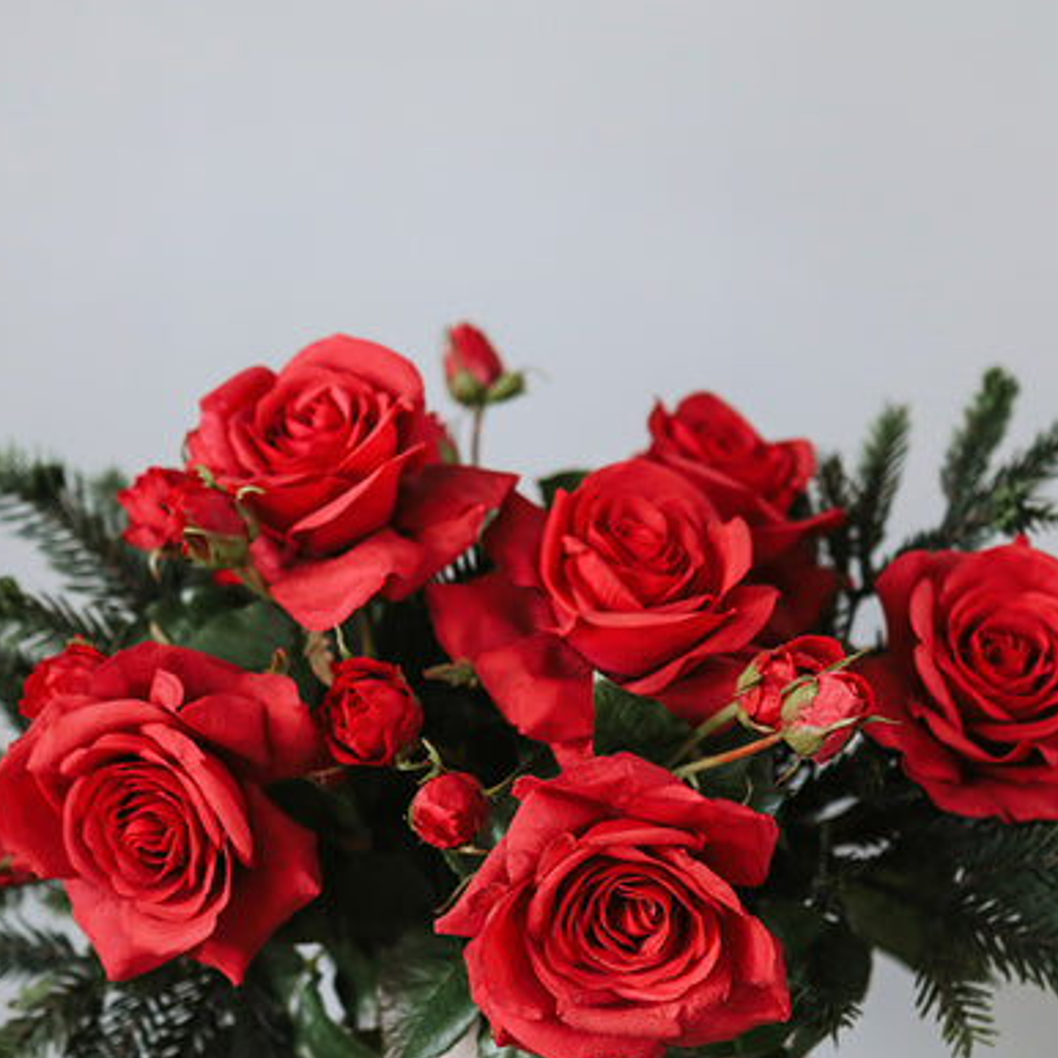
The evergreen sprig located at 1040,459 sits 1.038 m from the camera.
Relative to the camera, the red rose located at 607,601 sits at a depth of 0.871 m.
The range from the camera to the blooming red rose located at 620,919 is 0.818 m.
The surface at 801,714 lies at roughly 0.836 m from the camera.
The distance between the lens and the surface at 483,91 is 1.310 m.
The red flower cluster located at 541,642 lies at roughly 0.895 m from the camera.
